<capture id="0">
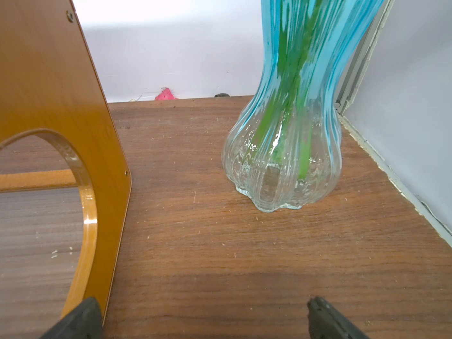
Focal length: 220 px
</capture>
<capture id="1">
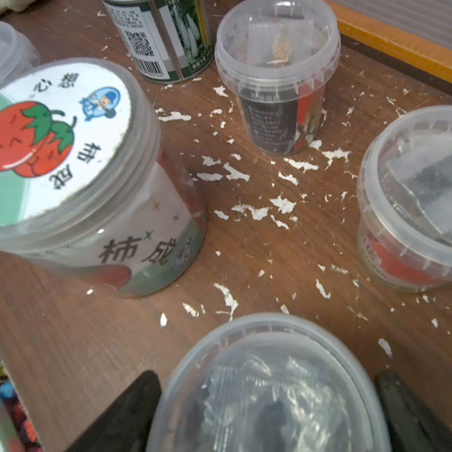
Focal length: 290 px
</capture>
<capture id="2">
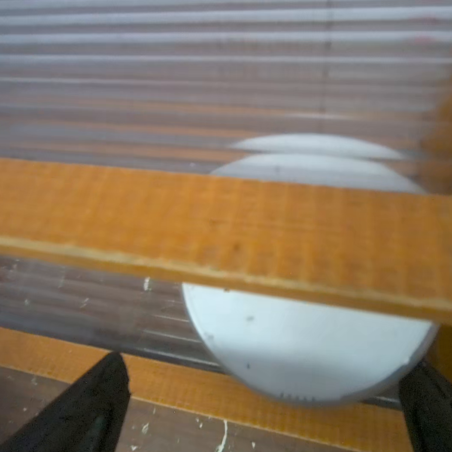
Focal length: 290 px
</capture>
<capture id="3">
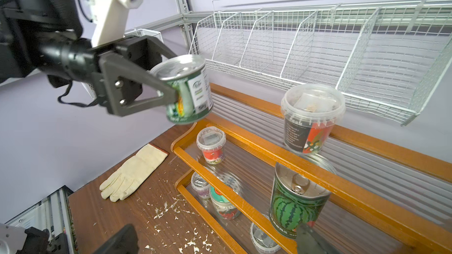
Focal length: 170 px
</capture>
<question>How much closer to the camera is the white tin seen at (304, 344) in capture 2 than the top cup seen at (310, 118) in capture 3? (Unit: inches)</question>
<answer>4.3 inches</answer>
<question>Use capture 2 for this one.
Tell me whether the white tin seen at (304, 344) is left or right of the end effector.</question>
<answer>right</answer>
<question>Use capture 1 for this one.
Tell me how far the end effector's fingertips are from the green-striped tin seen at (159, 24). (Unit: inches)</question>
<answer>9.0 inches</answer>
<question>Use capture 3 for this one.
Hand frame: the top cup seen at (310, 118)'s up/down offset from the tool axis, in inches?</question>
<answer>up by 0.9 inches</answer>
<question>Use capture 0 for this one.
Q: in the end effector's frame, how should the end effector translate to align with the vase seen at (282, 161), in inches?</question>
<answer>right by 2.8 inches, then up by 0.9 inches</answer>
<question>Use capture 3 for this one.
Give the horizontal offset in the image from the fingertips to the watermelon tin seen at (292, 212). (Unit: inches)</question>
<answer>right by 4.2 inches</answer>
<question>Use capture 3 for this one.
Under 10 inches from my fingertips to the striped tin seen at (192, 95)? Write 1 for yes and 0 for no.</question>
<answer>1</answer>
